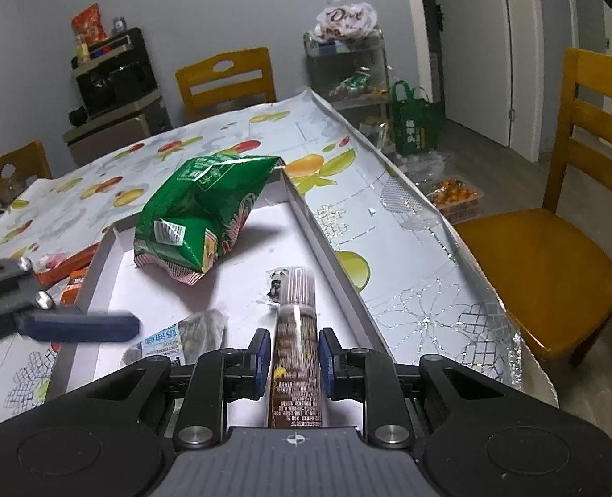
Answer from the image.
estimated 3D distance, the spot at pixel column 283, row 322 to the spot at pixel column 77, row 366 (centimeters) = 17
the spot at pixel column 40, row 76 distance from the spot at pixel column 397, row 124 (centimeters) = 195
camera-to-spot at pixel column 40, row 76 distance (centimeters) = 119
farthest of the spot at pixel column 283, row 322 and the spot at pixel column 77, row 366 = spot at pixel column 77, row 366
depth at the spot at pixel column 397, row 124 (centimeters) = 153
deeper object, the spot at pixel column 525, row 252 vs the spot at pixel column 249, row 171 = spot at pixel column 525, row 252
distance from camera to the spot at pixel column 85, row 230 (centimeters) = 41
